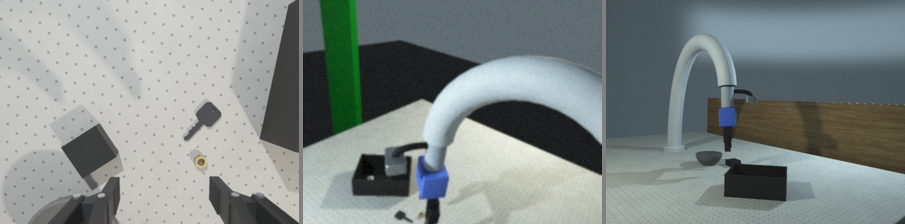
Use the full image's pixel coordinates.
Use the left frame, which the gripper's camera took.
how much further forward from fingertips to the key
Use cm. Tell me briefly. Roughly 7.2 cm ahead of the tips.
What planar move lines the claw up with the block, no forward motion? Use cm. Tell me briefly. You'd go 7.3 cm to the left and 1.4 cm up.
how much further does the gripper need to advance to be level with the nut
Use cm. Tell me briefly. Roughly 7.0 cm ahead of the tips.
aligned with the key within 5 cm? no
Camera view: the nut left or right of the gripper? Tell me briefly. Looks like right.
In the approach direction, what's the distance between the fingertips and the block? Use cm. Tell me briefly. 5.0 cm from the fingertips.
